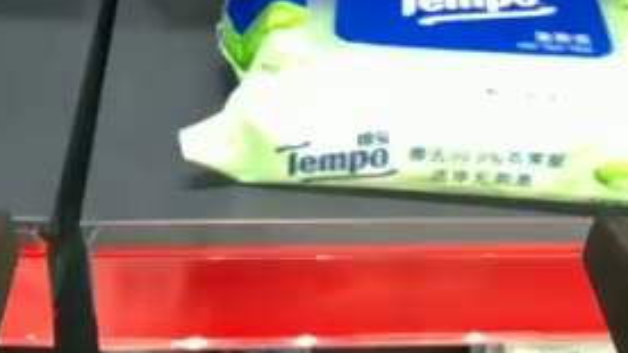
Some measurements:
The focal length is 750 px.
[request] What distance is the spot at pixel (176,23) from the camera at in metres? A rough figure will do. Tell me briefly.
[reply] I'd estimate 0.36m.
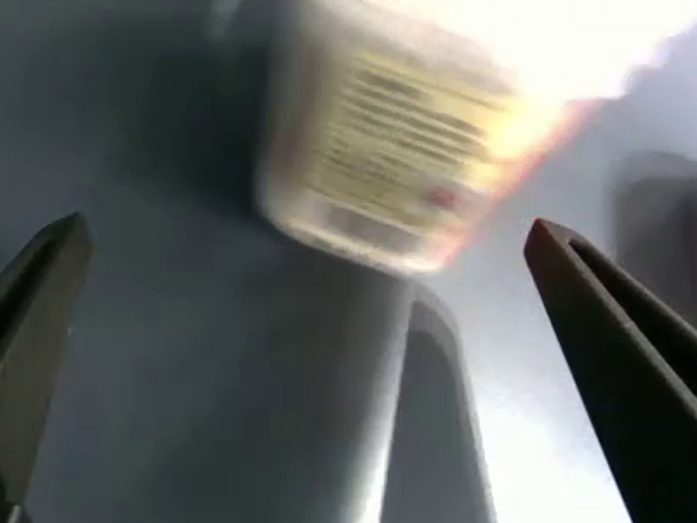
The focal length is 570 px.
[request] What distance is the spot at pixel (258,242) from the camera at in metres? A rough figure will do. Tell me briefly.
[reply] I'd estimate 0.16m.
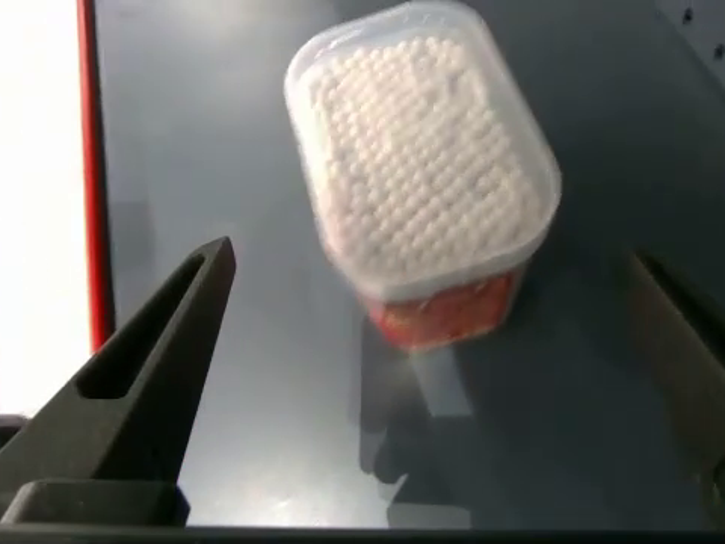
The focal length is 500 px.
[request] What distance is the spot at pixel (254,38) from the camera at in metres? A rough figure will do. Tell me briefly.
[reply] I'd estimate 0.28m.
